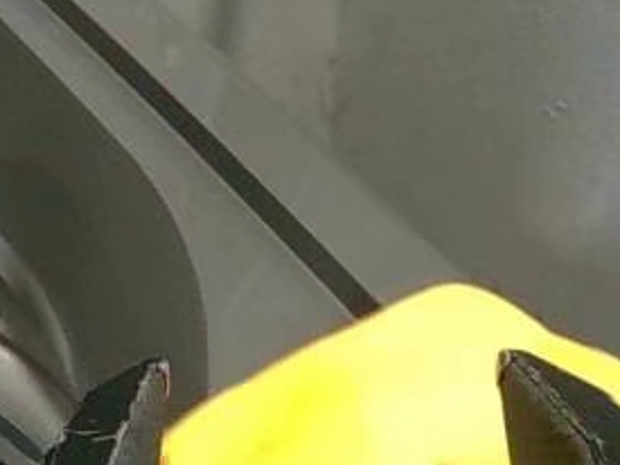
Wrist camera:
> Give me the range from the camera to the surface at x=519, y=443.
~10.5 centimetres
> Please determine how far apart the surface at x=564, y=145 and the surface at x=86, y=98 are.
~47.7 centimetres
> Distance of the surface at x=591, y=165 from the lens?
~61.5 centimetres
